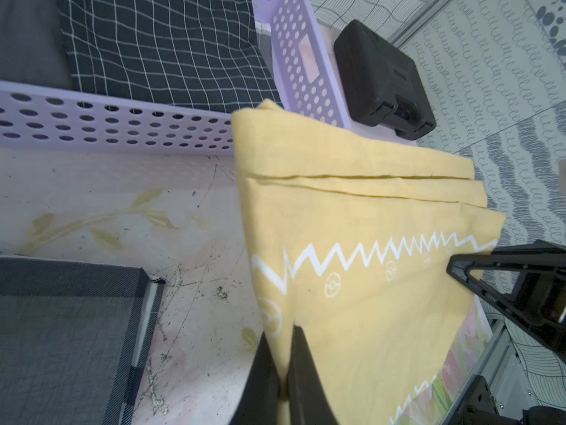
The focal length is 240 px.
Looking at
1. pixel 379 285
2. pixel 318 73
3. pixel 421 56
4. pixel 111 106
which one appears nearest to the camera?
pixel 379 285

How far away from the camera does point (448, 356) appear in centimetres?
41.2

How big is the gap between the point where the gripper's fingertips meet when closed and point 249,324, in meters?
0.161

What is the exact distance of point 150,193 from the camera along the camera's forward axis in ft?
0.744

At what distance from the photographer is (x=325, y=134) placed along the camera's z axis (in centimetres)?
10.1

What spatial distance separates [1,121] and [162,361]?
7.67 inches

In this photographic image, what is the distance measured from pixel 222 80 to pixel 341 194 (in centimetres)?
21.3

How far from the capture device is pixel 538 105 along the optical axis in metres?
0.468

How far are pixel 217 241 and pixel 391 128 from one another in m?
0.472

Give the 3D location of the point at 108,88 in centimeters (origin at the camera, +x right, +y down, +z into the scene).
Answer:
(-14.4, -9.6, 19.3)

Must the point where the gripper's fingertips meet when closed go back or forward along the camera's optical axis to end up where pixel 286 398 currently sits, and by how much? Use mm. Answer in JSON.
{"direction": "back", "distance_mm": 27}

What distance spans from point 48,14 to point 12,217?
16.0 centimetres

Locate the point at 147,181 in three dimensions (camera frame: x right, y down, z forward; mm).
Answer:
(-131, -28, 228)

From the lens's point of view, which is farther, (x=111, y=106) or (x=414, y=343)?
(x=414, y=343)

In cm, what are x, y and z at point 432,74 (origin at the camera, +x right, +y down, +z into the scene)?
(38.1, -33.1, 60.3)

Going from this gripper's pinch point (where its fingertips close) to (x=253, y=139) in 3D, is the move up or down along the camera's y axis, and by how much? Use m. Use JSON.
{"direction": "up", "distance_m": 0.071}

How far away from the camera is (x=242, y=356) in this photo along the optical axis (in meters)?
0.231

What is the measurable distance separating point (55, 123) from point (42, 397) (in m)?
0.167

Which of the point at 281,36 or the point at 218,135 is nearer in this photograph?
the point at 218,135

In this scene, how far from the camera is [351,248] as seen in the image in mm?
119

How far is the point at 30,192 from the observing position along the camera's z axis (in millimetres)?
181

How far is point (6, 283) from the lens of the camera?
6.04 inches

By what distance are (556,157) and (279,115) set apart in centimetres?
65.1

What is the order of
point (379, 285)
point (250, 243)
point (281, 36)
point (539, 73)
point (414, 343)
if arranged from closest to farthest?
1. point (250, 243)
2. point (379, 285)
3. point (414, 343)
4. point (281, 36)
5. point (539, 73)

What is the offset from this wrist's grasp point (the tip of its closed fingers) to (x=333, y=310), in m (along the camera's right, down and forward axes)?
(0.024, -0.006, 0.017)

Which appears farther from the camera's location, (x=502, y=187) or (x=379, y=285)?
(x=502, y=187)

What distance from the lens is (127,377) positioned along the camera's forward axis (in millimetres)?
174
